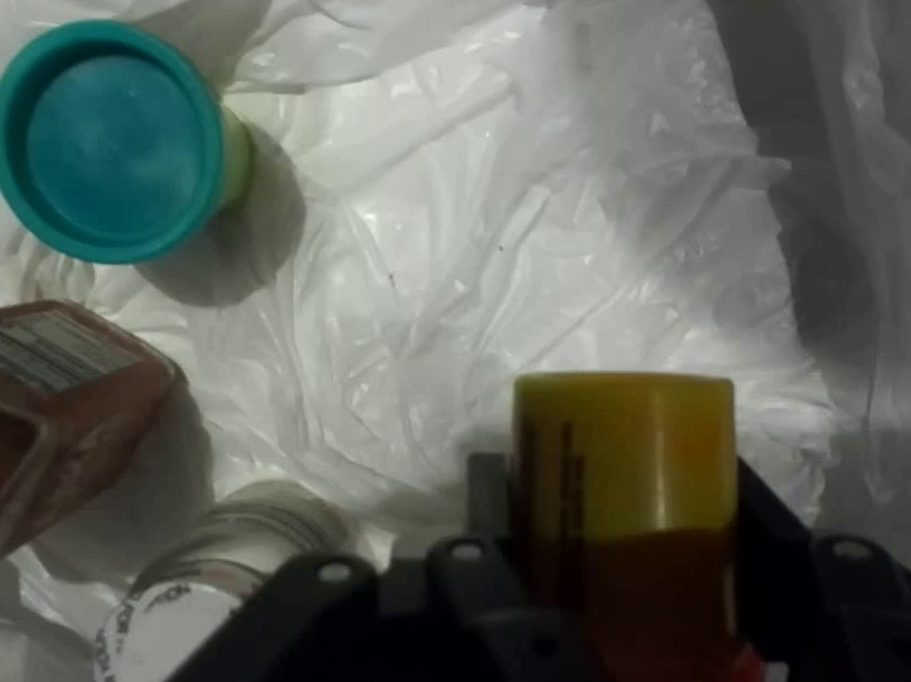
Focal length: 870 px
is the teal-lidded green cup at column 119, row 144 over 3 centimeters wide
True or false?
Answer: True
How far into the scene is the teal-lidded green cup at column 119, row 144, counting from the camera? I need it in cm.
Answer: ~19.2 centimeters
